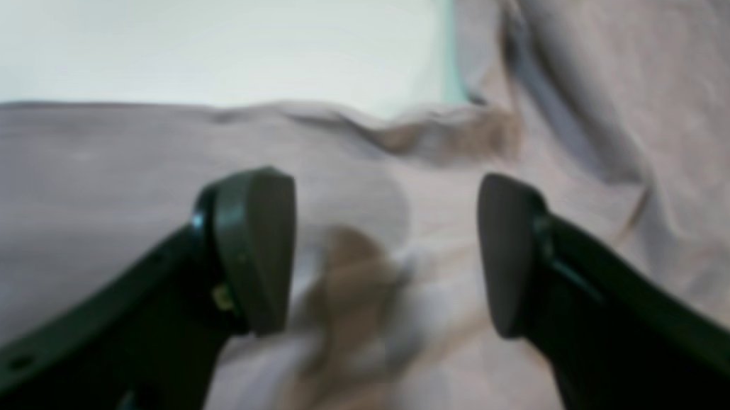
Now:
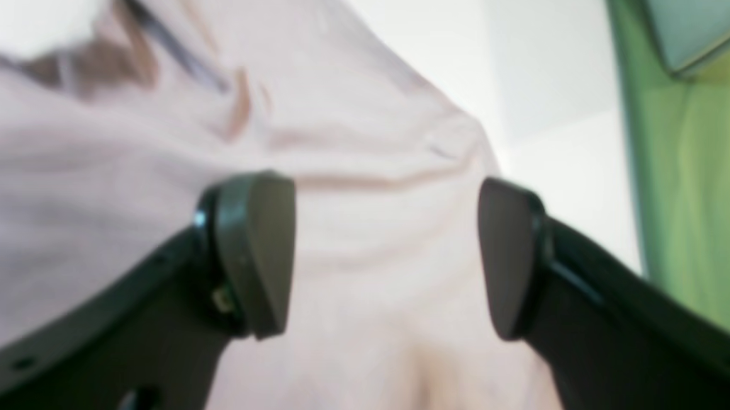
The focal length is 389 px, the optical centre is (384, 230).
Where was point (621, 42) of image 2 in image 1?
out of view
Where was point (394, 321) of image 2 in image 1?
out of view
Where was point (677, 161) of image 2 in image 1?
out of view
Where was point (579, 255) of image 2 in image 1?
on the gripper
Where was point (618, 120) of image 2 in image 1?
out of view
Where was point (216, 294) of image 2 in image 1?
on the gripper
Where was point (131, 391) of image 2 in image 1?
on the gripper
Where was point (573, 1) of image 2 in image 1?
out of view
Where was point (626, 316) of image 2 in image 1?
on the gripper
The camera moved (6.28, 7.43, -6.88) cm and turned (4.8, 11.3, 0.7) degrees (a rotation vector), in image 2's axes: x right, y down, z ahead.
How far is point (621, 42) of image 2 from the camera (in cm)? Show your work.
Same point in image 1: out of view, so can't triangulate
Depth by eye: about 31.8 cm
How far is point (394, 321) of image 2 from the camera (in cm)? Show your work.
Same point in image 1: out of view, so can't triangulate
Depth by eye: about 20.5 cm
